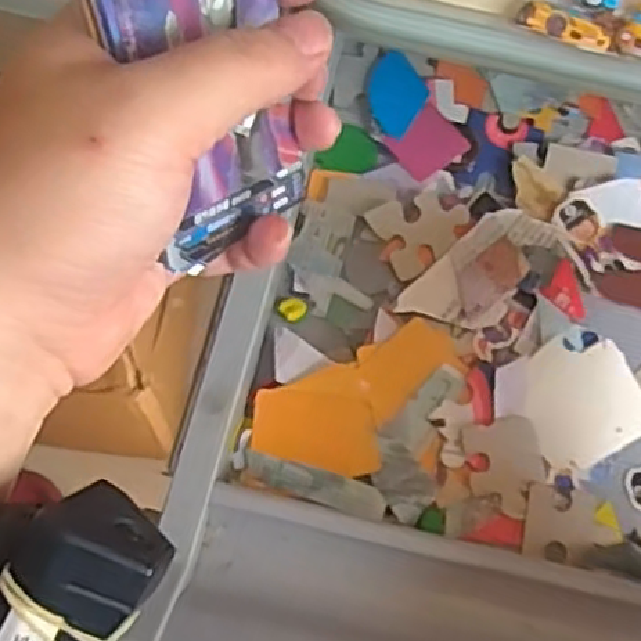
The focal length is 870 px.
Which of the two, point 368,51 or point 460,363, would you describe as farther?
point 368,51

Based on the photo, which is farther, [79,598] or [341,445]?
[341,445]

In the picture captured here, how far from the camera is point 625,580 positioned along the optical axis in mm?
358

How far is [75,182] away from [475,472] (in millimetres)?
236

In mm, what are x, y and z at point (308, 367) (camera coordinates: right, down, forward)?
(-5, 20, 372)

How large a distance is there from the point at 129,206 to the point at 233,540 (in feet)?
0.615

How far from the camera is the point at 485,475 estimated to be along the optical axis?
364mm

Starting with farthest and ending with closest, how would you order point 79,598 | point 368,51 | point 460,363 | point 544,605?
point 368,51
point 460,363
point 544,605
point 79,598

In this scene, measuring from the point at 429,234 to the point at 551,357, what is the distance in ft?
0.246

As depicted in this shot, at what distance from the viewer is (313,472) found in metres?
0.363

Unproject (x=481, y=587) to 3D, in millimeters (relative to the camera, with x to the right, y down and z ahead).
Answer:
(62, 103, 343)

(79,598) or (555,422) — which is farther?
(555,422)

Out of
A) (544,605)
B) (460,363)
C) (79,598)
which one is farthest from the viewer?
(460,363)

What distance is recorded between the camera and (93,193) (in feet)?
0.598

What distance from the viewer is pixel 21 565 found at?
0.202 metres

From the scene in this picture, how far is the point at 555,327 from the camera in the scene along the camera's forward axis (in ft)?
1.257

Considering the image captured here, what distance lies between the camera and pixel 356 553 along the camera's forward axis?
345 millimetres

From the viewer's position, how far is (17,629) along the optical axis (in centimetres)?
20.2

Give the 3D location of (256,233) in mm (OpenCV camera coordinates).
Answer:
(-18, -24, 239)

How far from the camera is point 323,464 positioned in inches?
14.33

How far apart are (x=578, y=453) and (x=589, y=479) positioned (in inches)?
0.46

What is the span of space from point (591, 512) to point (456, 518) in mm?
58

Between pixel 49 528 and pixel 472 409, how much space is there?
0.689ft
